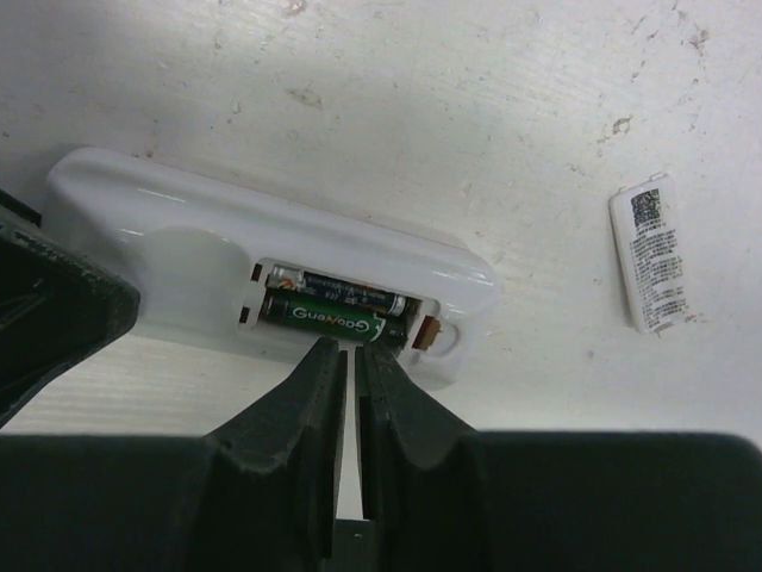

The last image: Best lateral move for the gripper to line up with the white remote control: left.
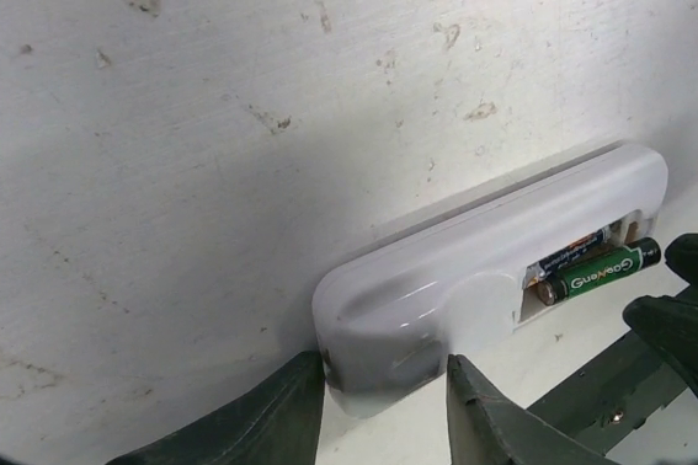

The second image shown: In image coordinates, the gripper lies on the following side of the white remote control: left.
